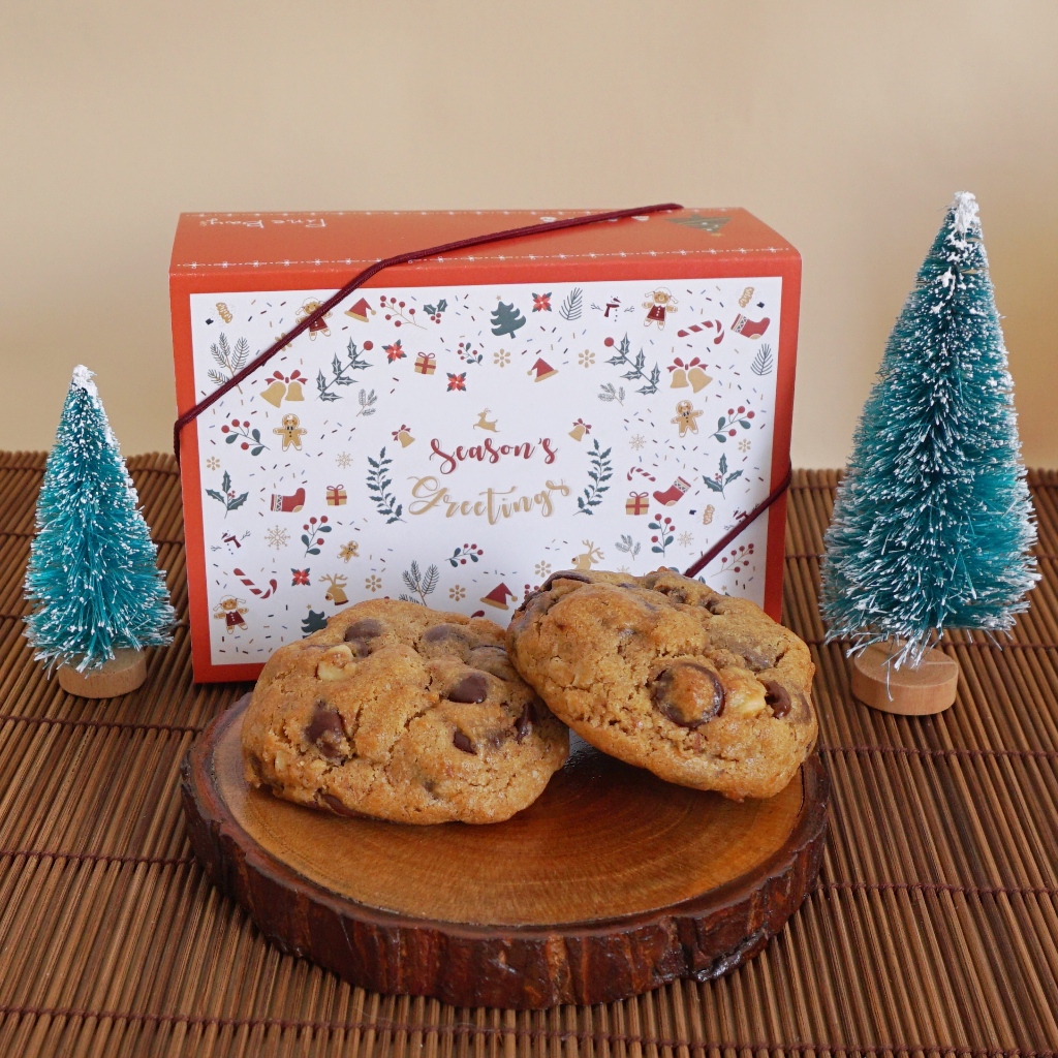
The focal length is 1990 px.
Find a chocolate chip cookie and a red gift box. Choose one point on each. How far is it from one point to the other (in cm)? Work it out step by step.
Chocolate chip cookie: pixel (401, 719), depth ≈ 51.4 cm
Red gift box: pixel (475, 407), depth ≈ 60.7 cm
Difference in the image plane ≈ 8.8 cm
Depth difference = 60.7 - 51.4 = 9.3 cm
Distance = √(difference in the image plane² + depth difference²) = √(8.8² + 9.3²) = 12.8 cm
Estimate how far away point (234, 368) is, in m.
0.594
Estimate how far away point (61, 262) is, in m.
0.821
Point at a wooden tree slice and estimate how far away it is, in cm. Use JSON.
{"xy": [515, 881], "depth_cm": 49.6}
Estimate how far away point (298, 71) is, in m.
0.774
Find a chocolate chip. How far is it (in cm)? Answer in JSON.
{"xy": [688, 694], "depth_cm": 50.7}
